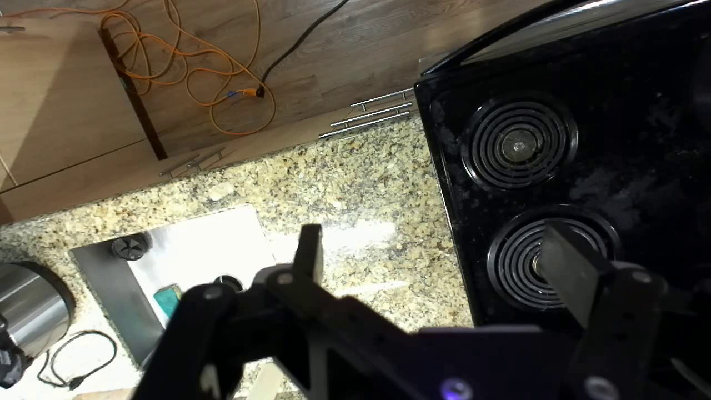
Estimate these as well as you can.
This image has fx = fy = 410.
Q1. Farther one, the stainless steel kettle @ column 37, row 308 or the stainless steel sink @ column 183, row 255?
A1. the stainless steel sink

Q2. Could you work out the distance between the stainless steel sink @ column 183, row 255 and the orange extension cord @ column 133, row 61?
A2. 96.9 cm

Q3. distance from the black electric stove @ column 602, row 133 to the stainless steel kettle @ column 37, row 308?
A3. 120.9 cm

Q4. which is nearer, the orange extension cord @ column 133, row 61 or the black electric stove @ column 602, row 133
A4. the black electric stove

